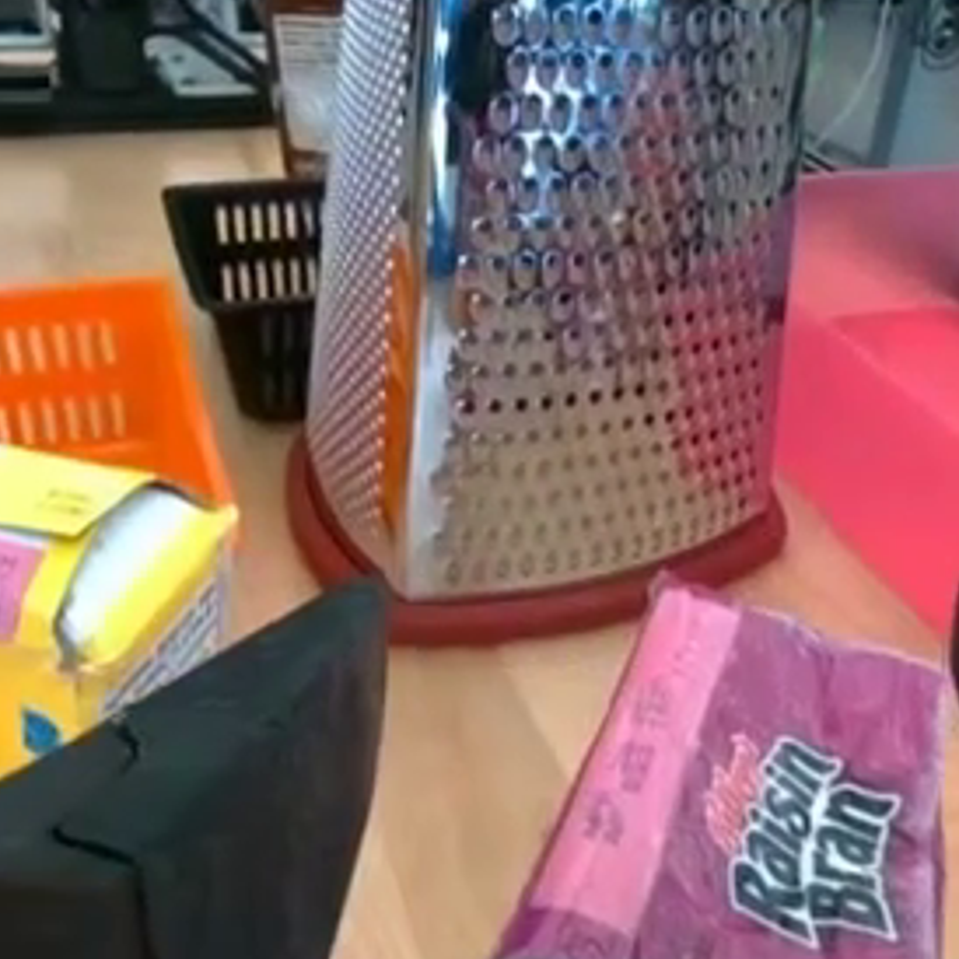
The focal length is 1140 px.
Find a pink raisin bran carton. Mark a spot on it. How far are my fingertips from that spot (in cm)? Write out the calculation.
Where the fingertips would meet: at (668, 625), depth: about 10.9 cm
Pink raisin bran carton: at (729, 925), depth: about 10.8 cm
Forward = object depth - fingertip depth = 10.8 - 10.9 = -0.1 cm
Right of the fingertips: about 0.6 cm
Down from the fingertips: about 2.9 cm
Total distance = sqrt(forward^2 + right^2 + down^2) = sqrt((-0.1)^2 + 0.6^2 + 2.9^2) = 3.0 cm
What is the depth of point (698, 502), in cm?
33.7
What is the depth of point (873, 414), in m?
0.338
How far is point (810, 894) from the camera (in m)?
0.112
